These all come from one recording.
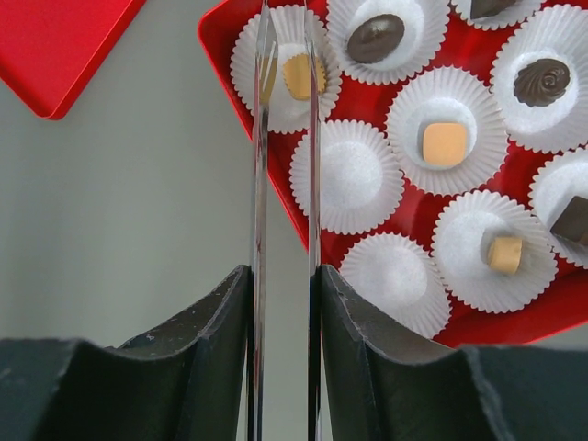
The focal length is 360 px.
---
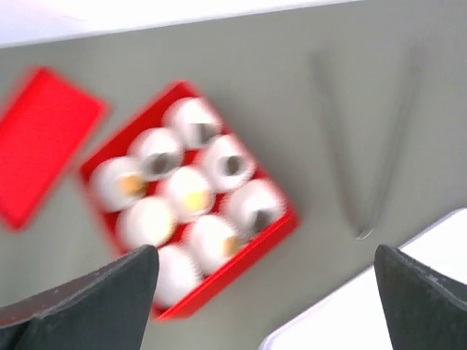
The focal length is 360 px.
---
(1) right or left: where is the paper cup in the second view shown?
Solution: left
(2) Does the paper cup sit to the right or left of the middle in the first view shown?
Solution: right
